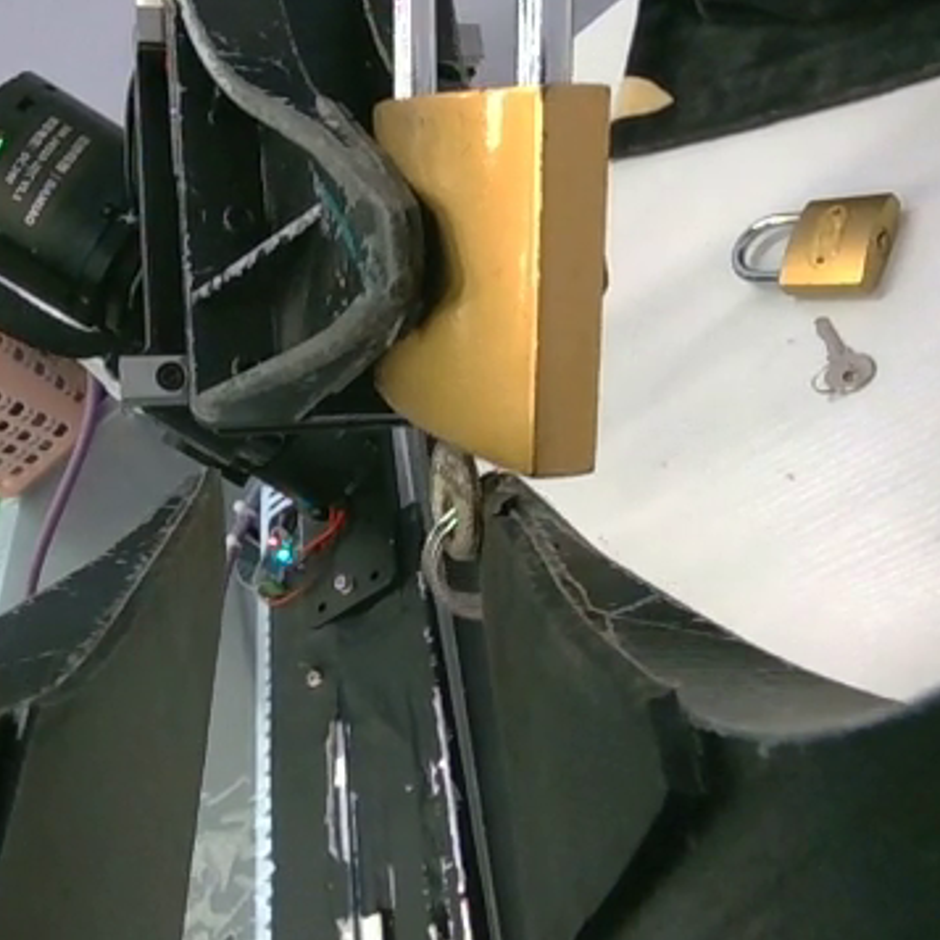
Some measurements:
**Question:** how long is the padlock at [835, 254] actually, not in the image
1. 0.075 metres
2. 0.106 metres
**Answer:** 1. 0.075 metres

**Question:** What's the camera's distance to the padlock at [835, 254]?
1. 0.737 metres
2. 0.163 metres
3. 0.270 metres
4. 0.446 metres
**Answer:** 4. 0.446 metres

